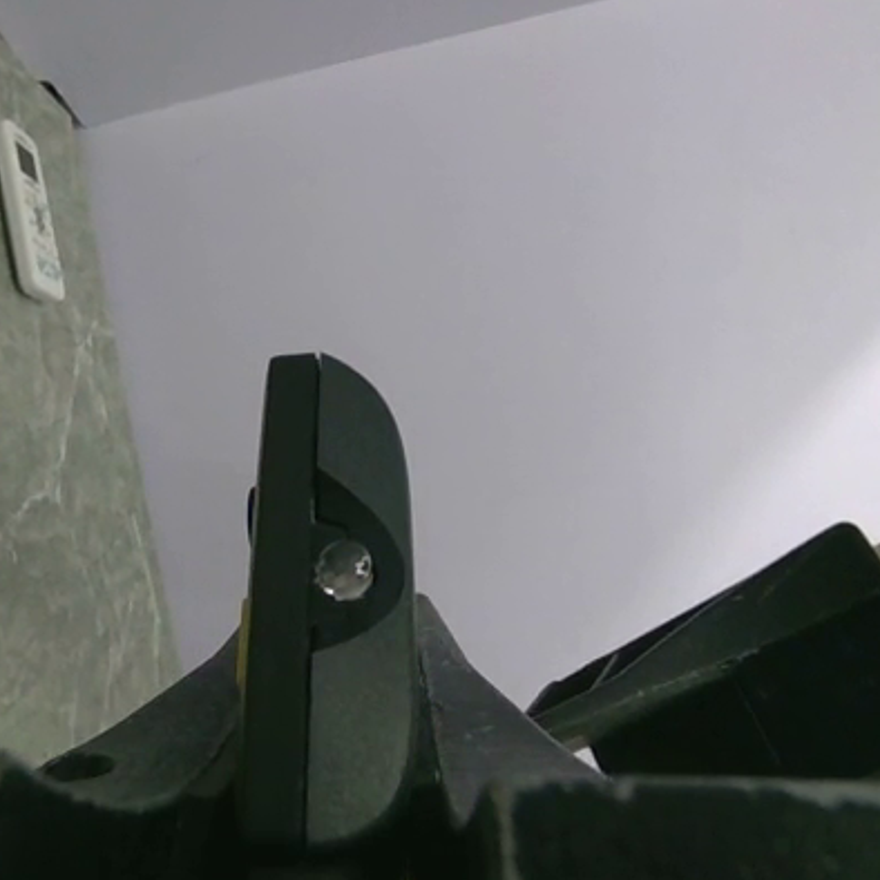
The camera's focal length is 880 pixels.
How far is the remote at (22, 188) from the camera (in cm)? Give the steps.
True size ≈ 13.3 cm
Endpoints: (9, 121), (43, 297)
Size in pixels = √((43 - 9)² + (297 - 121)²) = 179 px
Depth = focal length × true size / size in pixels = 880 × 13.3 / 179 = 65.4 cm
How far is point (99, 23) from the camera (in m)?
0.751
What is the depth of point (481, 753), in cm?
8.0
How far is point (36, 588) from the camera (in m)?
0.582
